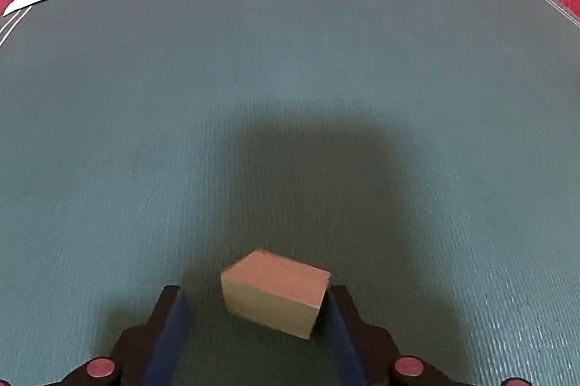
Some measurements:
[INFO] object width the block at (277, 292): 1.2 inches.
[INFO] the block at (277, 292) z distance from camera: 4.1 inches.
